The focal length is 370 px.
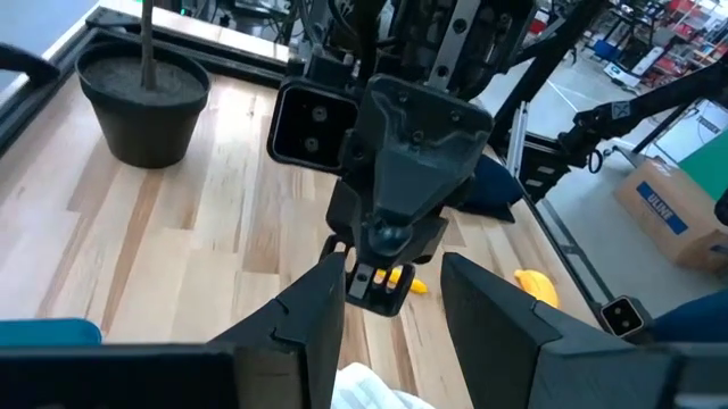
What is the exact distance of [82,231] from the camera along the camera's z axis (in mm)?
340

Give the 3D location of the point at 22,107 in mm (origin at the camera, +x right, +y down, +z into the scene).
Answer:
(-372, -109, 395)

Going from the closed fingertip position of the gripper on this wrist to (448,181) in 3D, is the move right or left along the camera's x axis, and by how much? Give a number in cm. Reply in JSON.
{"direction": "right", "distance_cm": 2.0}

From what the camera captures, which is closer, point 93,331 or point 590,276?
point 93,331

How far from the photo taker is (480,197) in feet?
1.927

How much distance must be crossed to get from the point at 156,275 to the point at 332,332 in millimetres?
317

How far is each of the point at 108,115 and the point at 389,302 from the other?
1.087ft

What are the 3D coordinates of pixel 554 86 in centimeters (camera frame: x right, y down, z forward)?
(211.4, -135.9, 410.8)

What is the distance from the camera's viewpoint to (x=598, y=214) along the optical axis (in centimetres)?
293.6

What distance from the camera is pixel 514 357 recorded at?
6.7 centimetres

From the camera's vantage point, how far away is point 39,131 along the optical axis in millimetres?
400

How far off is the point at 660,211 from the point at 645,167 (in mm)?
439

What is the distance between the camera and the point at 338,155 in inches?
8.08

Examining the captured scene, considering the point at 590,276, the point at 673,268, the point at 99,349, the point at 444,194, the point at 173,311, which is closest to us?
the point at 99,349

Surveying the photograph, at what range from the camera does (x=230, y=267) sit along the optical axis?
0.370 meters

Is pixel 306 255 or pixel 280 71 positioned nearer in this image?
pixel 306 255

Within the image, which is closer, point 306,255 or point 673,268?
point 306,255

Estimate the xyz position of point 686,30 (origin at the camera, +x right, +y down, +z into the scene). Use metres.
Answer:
(3.427, -1.904, 3.908)

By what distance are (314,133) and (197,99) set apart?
232 mm

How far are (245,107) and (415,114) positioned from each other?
1.558ft

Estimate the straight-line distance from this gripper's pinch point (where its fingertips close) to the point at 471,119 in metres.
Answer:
0.085

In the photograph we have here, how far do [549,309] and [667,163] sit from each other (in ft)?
14.888

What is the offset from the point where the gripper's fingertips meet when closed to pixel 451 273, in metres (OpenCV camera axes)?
(0.012, -0.002, -0.013)

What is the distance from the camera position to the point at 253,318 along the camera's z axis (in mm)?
66

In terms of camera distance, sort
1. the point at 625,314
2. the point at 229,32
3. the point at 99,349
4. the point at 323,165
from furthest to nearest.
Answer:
the point at 229,32, the point at 625,314, the point at 323,165, the point at 99,349

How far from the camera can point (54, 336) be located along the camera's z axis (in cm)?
22.9

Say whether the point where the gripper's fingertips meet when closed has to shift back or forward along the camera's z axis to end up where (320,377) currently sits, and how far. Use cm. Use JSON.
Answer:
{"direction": "back", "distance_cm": 3.7}
